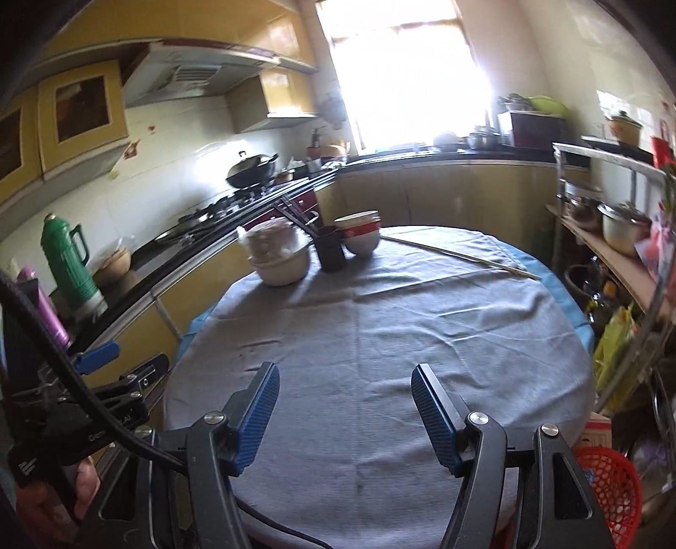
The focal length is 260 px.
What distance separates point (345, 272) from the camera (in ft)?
2.194

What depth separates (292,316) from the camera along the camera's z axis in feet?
1.823

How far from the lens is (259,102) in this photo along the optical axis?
4.149ft

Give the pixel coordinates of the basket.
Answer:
[613, 486]

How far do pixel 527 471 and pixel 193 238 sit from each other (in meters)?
0.971

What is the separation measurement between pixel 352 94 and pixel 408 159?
38.22 inches

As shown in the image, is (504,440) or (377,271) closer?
(504,440)

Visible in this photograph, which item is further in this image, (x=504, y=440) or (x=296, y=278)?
(x=296, y=278)

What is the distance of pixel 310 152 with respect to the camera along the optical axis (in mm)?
1921

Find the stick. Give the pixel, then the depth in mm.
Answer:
(461, 255), 598 mm

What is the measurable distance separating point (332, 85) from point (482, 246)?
6.549 ft

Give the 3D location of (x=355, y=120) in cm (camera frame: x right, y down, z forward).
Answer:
(11.1, -152.0, 187.4)

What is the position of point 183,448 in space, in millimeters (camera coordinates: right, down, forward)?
(-56, 54, 68)

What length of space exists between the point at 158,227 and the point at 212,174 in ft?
1.656

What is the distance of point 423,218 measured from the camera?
1599 mm

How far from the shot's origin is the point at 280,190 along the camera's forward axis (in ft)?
3.960

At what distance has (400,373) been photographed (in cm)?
36.3

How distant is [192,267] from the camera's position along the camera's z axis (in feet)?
2.336

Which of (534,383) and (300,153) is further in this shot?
(300,153)
